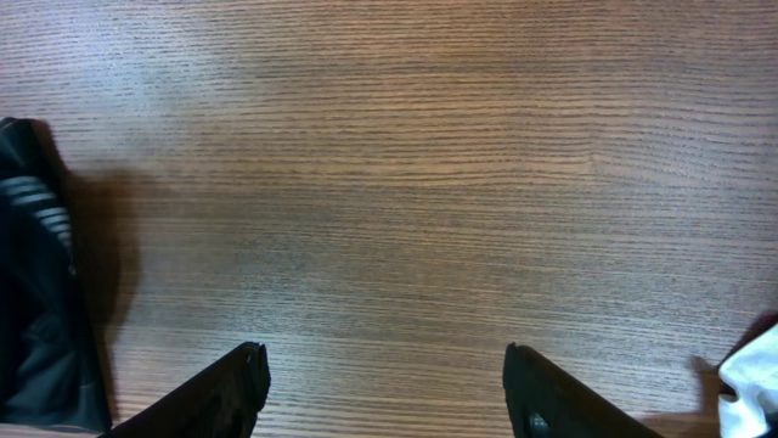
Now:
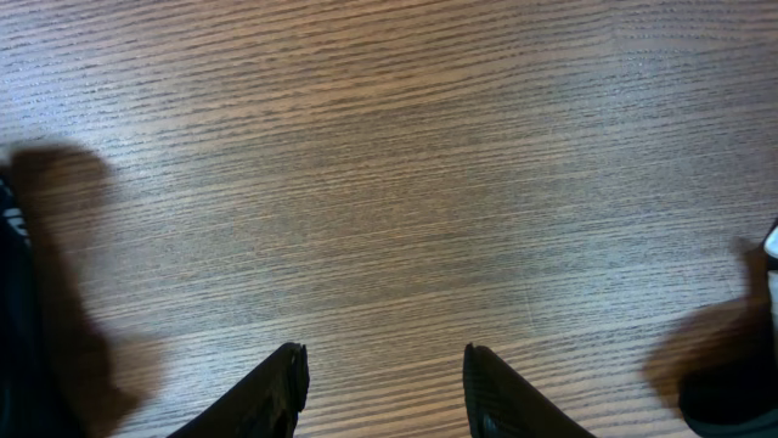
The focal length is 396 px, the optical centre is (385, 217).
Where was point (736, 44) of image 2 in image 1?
[705, 184]
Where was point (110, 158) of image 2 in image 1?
[168, 184]
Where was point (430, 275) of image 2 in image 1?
[402, 327]
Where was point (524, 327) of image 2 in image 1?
[478, 390]
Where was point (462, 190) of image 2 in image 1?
[440, 262]
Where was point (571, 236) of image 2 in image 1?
[532, 321]
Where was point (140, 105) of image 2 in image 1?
[200, 149]
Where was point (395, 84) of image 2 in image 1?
[397, 167]
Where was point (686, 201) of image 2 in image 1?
[644, 312]
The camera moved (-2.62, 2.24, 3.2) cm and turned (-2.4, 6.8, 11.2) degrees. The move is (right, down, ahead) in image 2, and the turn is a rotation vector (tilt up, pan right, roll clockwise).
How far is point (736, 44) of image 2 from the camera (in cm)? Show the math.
Same point in image 1: (705, 184)
Lens distortion: small
With the camera's turn undone = (705, 184) rotated by (2.4, -6.8, -11.2) degrees = (623, 118)
Parallax in x = 623 − 736 = -113 px
Pixels from centre = 623 − 385 = 238 px
Depth = (focal length × move right − pixels from centre × move ahead) / parallax = (396 × (-2.62) − 238 × 3.2) / (-113) = (-1037.52 − 761.6) / (-113) = -1799.12 / (-113) = 15.9 cm
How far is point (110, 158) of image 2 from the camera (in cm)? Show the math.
Same point in image 1: (168, 184)
Lens distortion: small
With the camera's turn undone = (168, 184) rotated by (2.4, -6.8, -11.2) degrees = (98, 215)
Parallax in y = 215 − 158 = 57 px
Pixels from centre = 215 − 217 = -2 px
Depth = (focal length × move down − pixels from centre × move ahead) / parallax = (396 × 2.24 − (-2) × 3.2) / 57 = (887.04 − (-6.4)) / 57 = 893.44 / 57 = 15.7 cm
